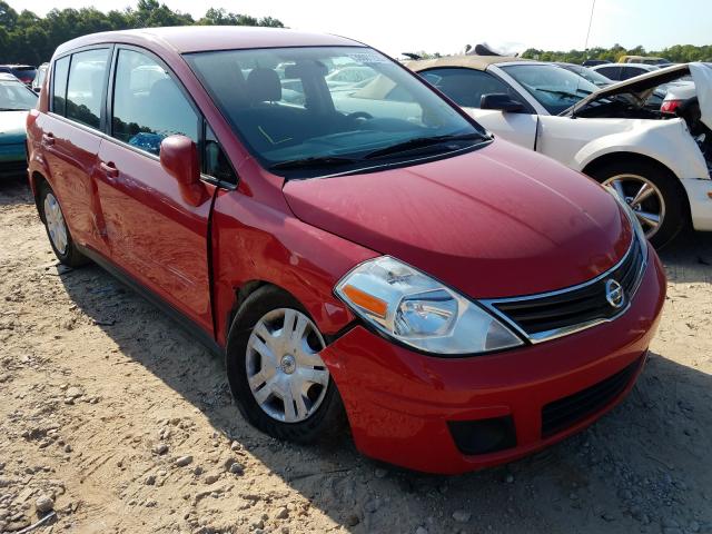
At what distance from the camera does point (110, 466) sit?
2.41 m

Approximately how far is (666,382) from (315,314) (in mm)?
1865

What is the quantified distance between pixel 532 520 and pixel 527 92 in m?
4.04

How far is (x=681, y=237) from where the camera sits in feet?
16.0

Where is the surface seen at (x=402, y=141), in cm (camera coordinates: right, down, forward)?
(22, -59, 274)

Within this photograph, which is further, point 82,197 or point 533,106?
point 533,106

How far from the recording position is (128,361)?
3.20 metres

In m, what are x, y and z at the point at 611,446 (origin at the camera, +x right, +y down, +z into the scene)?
(1.05, 0.74, 2.40)

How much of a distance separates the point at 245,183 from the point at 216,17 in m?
74.0

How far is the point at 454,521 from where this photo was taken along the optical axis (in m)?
2.05

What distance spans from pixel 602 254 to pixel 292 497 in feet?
4.80

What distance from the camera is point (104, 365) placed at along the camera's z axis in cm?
317

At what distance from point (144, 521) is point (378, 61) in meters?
2.68

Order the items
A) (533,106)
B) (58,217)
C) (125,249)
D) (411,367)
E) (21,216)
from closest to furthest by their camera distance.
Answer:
(411,367)
(125,249)
(58,217)
(533,106)
(21,216)

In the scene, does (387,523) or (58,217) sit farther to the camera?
(58,217)

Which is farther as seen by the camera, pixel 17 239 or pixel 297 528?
pixel 17 239

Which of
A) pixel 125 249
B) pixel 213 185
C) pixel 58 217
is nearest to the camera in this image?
pixel 213 185

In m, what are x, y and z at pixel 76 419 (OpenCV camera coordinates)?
(-1.29, 0.71, 2.70)

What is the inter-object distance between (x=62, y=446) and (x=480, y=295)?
6.31 ft

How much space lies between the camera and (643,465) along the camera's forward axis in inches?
90.4

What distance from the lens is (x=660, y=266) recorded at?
2570 millimetres

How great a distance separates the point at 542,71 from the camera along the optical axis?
5641mm

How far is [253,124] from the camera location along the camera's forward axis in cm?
254
